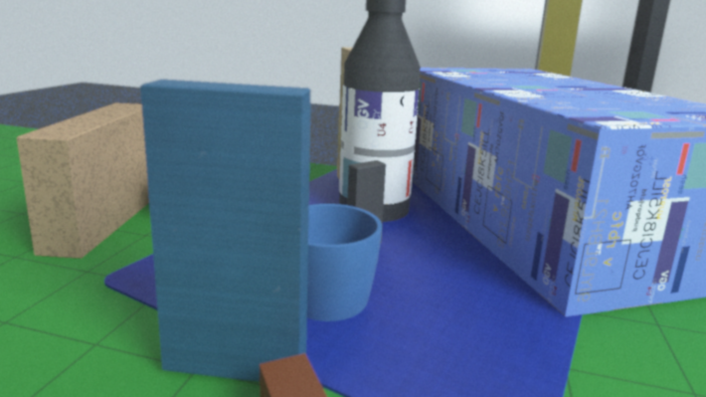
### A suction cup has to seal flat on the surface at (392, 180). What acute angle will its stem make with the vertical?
90°

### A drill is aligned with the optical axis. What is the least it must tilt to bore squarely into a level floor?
69°

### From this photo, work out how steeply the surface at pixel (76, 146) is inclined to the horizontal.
90°

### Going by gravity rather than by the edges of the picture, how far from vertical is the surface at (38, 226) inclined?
0°

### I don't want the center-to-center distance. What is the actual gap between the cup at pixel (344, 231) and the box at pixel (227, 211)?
2.8 cm

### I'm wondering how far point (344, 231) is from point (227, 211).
11.4 cm

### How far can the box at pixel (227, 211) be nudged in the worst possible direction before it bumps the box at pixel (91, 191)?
12.4 cm

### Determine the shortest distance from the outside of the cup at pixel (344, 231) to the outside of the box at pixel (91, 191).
13.5 cm

